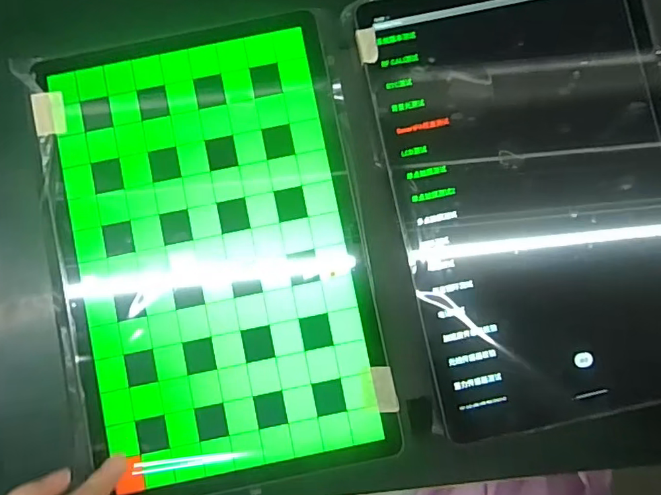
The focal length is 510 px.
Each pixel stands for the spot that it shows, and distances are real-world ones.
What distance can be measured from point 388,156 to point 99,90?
6.64 inches

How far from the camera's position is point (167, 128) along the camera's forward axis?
0.292 metres

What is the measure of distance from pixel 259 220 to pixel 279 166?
0.033 metres

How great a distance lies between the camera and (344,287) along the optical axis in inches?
11.05

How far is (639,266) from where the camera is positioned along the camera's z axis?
280mm

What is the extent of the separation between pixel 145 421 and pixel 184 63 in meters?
0.201

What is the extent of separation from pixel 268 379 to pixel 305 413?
2.8 cm

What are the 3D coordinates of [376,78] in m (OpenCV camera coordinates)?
(0.027, -0.097, 0.293)

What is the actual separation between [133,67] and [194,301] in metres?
0.138

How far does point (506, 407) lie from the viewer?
0.906 feet

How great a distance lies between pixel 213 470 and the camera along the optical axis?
0.274m

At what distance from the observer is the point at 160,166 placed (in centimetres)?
29.1

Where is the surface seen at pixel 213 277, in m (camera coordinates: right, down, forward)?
(-0.065, 0.017, 0.284)

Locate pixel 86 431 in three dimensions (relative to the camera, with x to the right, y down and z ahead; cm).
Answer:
(-13.2, 10.0, 27.7)

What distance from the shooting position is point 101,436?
0.908 feet

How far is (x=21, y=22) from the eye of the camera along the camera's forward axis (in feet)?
1.232

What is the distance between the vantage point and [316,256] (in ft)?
0.929

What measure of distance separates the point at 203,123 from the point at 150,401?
0.157 meters
